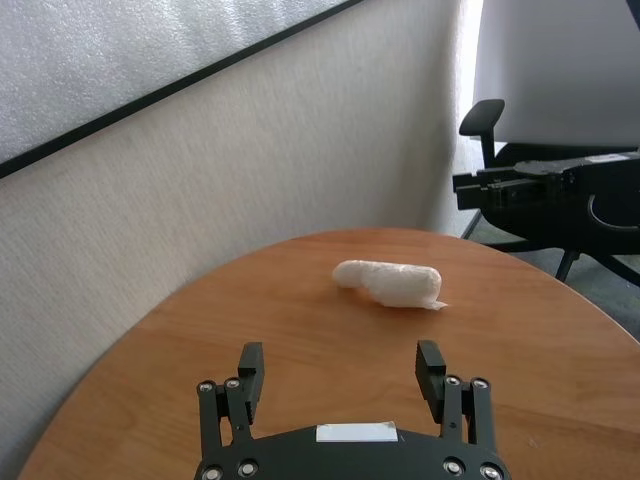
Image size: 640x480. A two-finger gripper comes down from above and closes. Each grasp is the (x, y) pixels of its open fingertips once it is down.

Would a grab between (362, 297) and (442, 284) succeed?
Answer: Yes

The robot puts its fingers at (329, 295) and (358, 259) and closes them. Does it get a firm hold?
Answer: No

